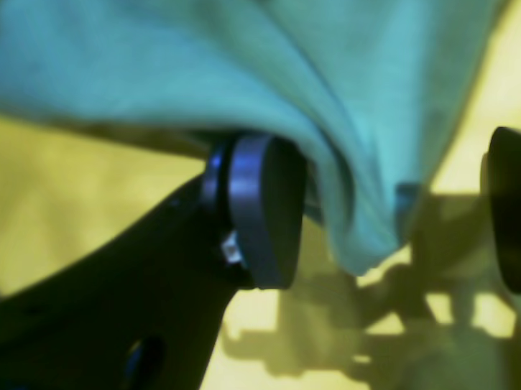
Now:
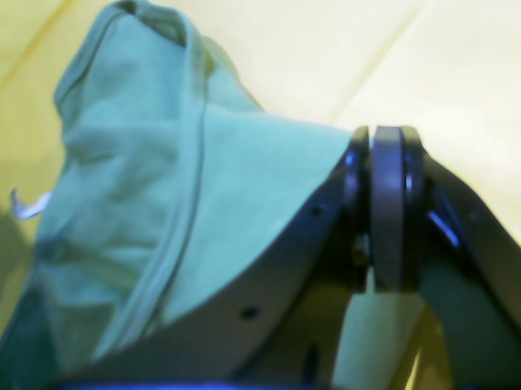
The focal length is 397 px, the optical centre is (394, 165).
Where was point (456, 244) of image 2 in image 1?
on the gripper
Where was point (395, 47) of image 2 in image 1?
out of view
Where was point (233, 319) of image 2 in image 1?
on the gripper
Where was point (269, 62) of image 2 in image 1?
out of view
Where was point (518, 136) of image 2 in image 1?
out of view
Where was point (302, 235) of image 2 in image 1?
on the gripper
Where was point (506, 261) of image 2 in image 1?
on the gripper
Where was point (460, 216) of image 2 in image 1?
on the gripper
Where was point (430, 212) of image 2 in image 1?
on the gripper
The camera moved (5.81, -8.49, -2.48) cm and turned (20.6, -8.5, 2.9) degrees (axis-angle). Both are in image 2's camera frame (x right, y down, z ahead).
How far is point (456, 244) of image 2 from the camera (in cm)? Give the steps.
Same point in image 1: it moves with the camera, so can't triangulate
Estimated depth ≈ 8.0 cm
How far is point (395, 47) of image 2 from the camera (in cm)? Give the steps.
Same point in image 1: out of view, so can't triangulate
Estimated depth ≈ 21.7 cm
